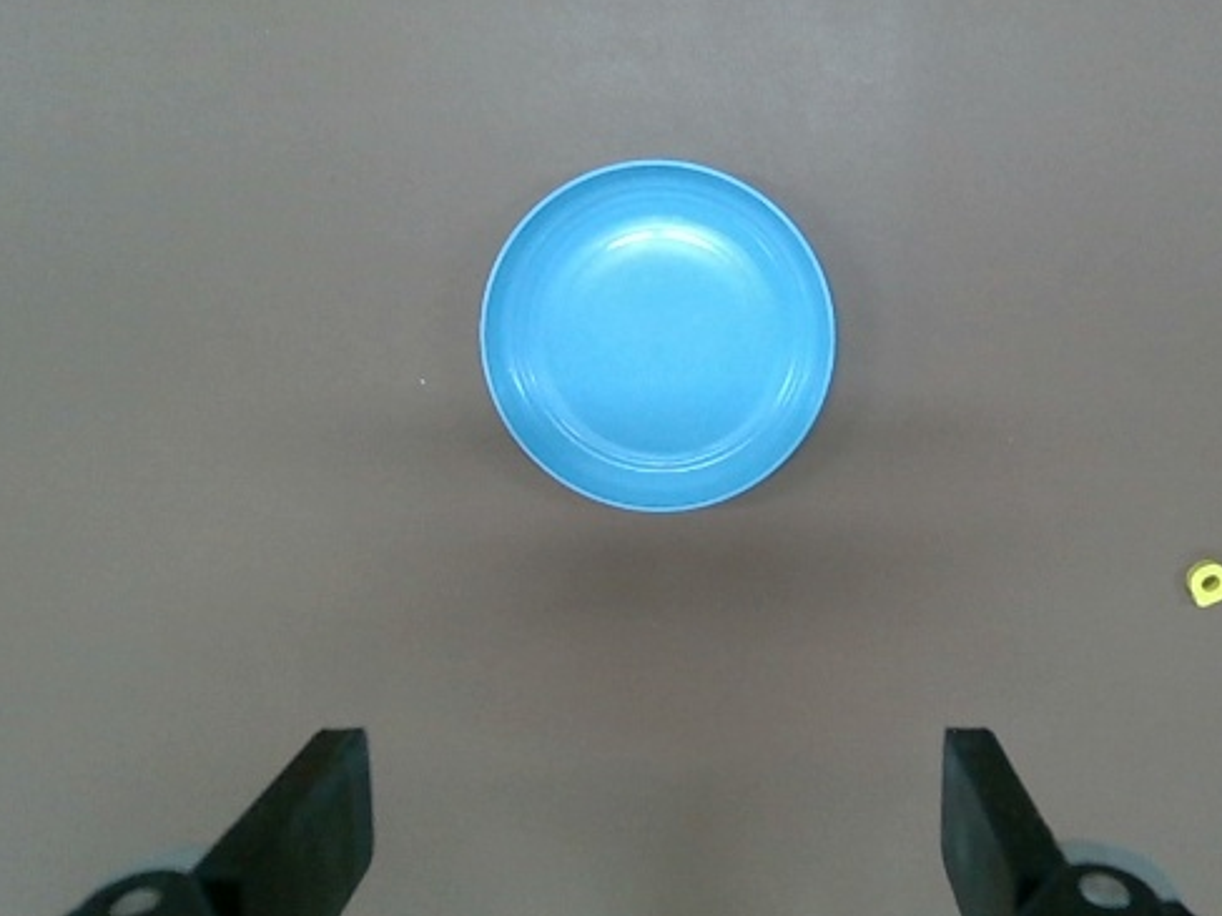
width across the blue plate at <656, 335>	19.8 cm
depth reading for the blue plate at <656, 335>	55.6 cm
